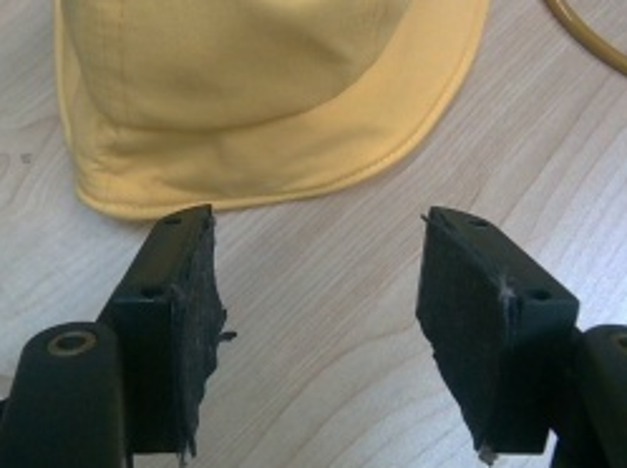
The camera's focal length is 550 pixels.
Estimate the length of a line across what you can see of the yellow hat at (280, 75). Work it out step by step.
Actual size: about 16.2 cm
Endpoints: (59, 75), (464, 75)
Size in the image = 464 - 59 = 405 px
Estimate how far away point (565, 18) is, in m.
0.224
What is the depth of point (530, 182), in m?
0.213
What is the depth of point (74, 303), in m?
0.210
